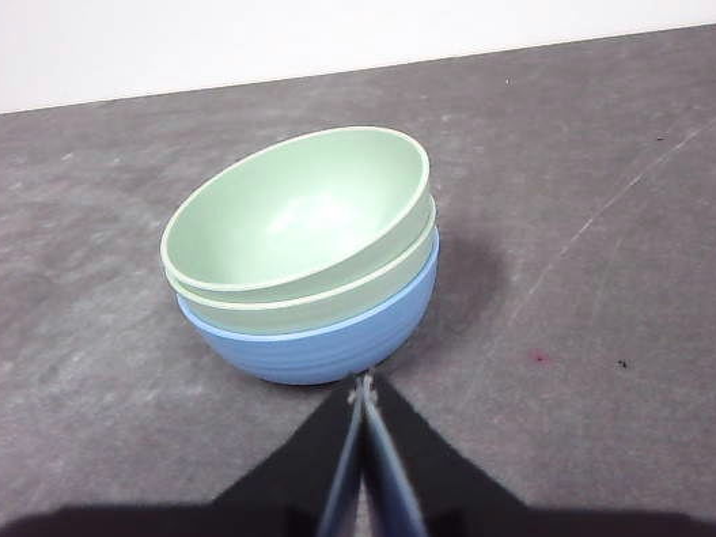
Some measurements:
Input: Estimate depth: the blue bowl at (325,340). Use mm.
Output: About 265 millimetres.
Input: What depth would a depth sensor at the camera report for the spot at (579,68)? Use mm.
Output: It's roughly 626 millimetres from the lens.
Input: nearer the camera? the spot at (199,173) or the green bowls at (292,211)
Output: The green bowls at (292,211) is in front.
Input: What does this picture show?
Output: Two pale green bowls are stacked inside a blue bowl on a dark greyish surface, with the tips of a gripper at the bottom of the view.
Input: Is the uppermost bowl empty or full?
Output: Empty
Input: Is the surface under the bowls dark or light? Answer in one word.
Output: Dark
